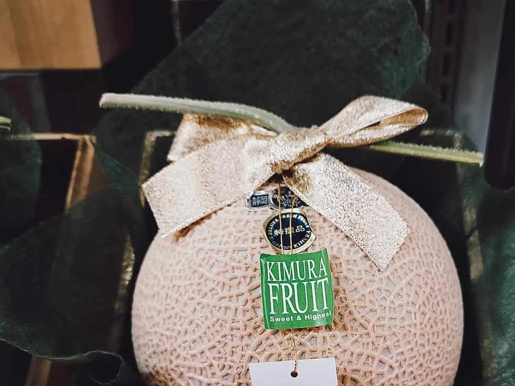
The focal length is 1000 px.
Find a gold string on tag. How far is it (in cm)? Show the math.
Pixel: (292, 210)
Endpoints: (279, 183), (295, 376)
Apparent size = √((295 - 279)² + (376 - 183)²) = 194 px
True size ≈ 8.2 cm
Distance from the camera = focal length × true size / apparent size = 1000 × 8.2 / 194 = 42.3 cm
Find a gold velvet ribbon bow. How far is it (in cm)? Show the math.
Pixel: (289, 156)
Endpoints: (142, 187), (426, 120)
Apparent size = √((426 - 142)² + (187 - 120)²) = 292 px
True size ≈ 13.3 cm
Distance from the camera = focal length × true size / apparent size = 1000 × 13.3 / 292 = 45.5 cm
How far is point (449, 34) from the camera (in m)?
0.609
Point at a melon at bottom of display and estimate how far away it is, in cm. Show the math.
Pixel: (360, 336)
Endpoints: (134, 339), (461, 332)
Apparent size = √((461 - 134)² + (339 - 332)²) = 327 px
True size ≈ 14.3 cm
Distance from the camera = focal length × true size / apparent size = 1000 × 14.3 / 327 = 43.7 cm
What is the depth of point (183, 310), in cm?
44.1
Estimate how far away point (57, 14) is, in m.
0.535
